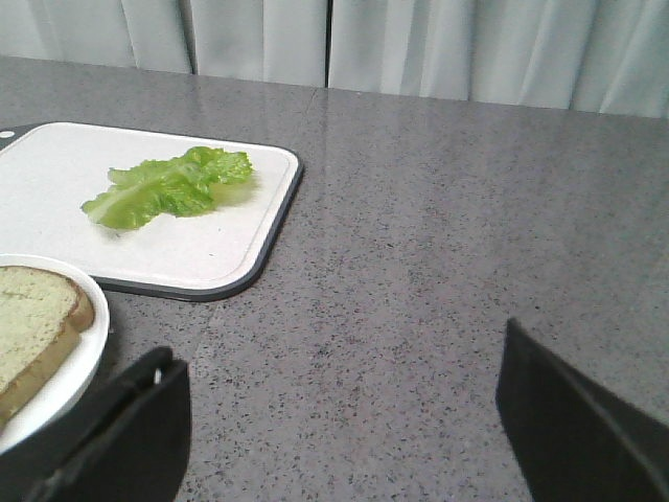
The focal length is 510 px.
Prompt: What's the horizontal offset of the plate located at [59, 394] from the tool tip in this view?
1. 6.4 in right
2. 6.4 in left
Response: 2

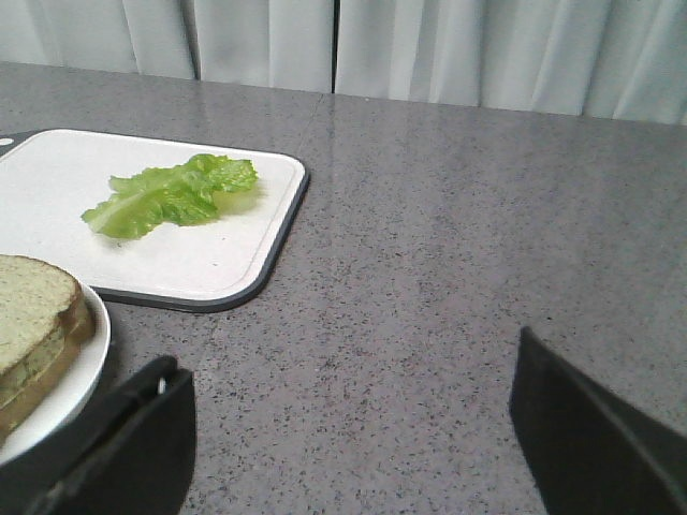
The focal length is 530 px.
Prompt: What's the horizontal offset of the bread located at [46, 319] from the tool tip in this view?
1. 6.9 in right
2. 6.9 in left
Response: 2

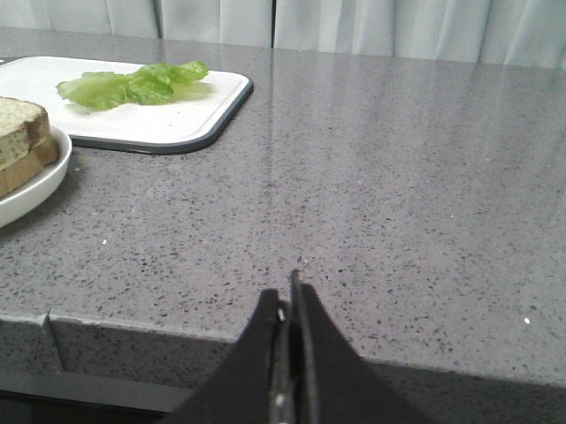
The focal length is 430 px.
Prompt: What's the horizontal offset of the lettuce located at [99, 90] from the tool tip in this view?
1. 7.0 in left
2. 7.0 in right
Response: 1

